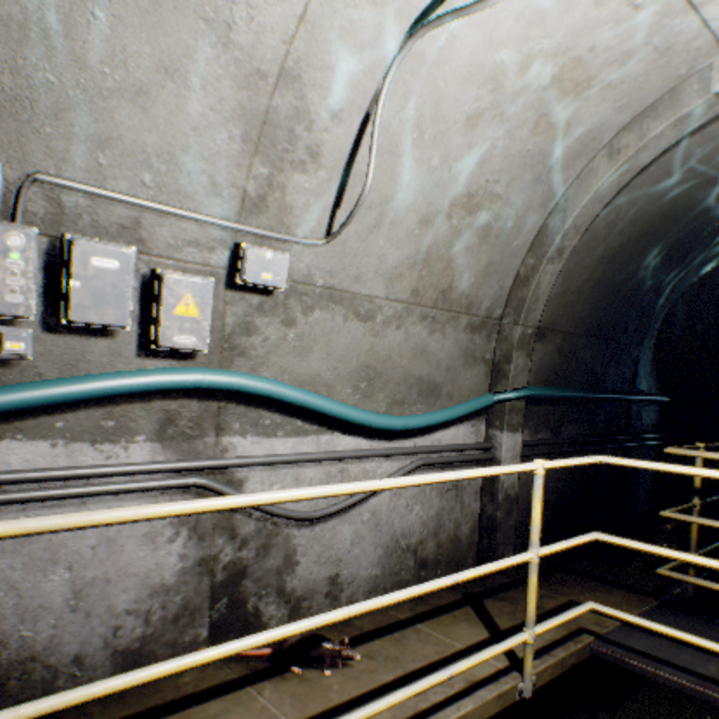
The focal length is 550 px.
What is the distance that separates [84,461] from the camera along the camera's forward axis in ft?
9.45

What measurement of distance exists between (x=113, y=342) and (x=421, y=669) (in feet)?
8.06

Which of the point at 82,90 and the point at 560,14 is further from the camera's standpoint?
the point at 560,14

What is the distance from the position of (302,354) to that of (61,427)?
55.2 inches

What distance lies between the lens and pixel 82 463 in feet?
9.43

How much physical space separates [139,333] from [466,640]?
270 cm

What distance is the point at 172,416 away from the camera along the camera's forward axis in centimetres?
314

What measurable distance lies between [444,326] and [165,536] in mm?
2507

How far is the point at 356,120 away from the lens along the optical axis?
3.27m

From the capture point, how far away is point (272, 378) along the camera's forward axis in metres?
3.52

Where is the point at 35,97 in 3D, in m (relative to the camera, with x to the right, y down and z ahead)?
(-1.32, -1.06, 2.54)

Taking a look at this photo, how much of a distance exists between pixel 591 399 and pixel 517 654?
3251 mm

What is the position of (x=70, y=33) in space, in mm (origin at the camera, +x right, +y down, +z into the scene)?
(-1143, -1287, 2485)

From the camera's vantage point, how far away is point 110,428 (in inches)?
116

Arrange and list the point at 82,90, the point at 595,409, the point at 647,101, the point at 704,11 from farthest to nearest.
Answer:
the point at 595,409
the point at 647,101
the point at 704,11
the point at 82,90

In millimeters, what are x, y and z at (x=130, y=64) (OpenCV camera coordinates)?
(-970, -1253, 2639)

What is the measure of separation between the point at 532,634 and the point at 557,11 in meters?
3.44

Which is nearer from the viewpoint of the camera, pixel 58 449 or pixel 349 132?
pixel 58 449

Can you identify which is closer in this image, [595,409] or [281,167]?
[281,167]

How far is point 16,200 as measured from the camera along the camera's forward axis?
102 inches

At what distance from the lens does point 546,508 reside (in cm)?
551

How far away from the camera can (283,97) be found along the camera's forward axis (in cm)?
302

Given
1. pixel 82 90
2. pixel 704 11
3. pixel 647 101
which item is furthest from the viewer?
pixel 647 101
